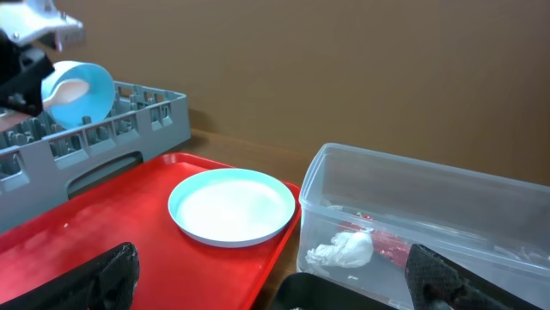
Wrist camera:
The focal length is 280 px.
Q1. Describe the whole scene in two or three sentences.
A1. A red tray holds a round dish with a white inside and a light blue rim, next to a grey rack with a light blue dish in it. To the right is a clear plastic container with some white and red items inside, in front of a plain brown wall. Black gripper parts show at the lower edges, and part of another mechanical device is at the upper left.

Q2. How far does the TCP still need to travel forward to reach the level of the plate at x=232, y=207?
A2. Roughly 10.9 in

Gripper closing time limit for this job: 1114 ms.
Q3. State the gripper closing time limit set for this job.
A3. 1114 ms

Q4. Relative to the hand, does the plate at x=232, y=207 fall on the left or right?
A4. Left

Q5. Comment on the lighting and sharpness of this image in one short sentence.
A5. The lighting is fairly dim but even enough to see the main objects, and the image is slightly soft.

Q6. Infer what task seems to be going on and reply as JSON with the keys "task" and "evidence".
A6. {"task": "handling dishes, possibly loading or unloading a dish rack", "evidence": "a grey rack holds a light blue dish, and a similar white and light blue dish lies on a red tray"}

